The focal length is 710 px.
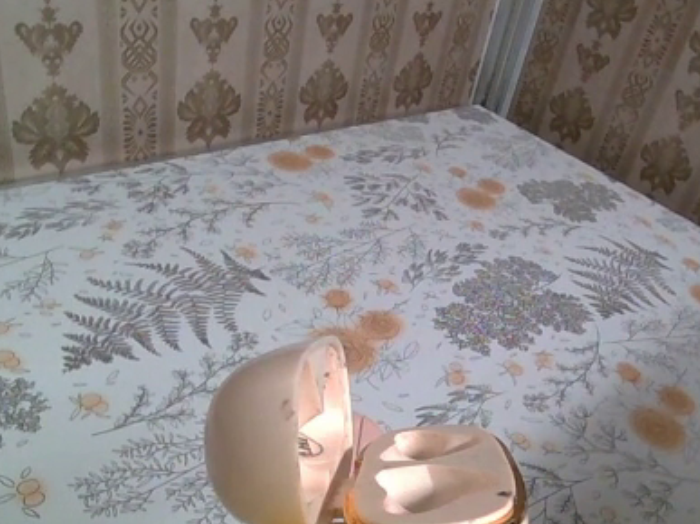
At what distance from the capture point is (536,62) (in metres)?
0.918

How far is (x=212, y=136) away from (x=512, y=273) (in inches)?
12.79

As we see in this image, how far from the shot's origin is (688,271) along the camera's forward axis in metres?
0.644

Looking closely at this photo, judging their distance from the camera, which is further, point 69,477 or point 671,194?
point 671,194

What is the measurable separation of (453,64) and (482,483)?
0.877 meters

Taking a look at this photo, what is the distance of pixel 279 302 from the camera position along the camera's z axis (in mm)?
499

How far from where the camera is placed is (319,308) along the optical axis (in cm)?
50.1

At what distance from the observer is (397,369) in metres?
0.460

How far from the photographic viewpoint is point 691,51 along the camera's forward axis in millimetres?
762

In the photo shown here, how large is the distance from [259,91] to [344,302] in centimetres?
30.3

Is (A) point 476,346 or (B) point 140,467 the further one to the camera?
(A) point 476,346

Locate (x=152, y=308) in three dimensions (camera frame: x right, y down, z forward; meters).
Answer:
(-0.127, 0.031, 0.472)

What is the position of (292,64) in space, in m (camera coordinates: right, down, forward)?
(-0.056, -0.198, 0.734)

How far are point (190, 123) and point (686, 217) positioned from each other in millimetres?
567

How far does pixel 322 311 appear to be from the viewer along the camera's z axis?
498 millimetres

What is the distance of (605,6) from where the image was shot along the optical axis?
0.829m

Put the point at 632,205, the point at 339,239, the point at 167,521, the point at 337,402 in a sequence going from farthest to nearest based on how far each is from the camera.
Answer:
the point at 632,205 → the point at 339,239 → the point at 167,521 → the point at 337,402

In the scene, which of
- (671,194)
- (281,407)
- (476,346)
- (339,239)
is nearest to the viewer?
(281,407)

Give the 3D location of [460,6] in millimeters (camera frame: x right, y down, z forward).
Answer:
(133, -306, 858)

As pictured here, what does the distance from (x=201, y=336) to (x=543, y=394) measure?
0.747ft

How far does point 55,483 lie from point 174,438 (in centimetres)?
6.1

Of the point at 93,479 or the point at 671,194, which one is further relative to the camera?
the point at 671,194

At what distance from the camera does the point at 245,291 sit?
1.651ft
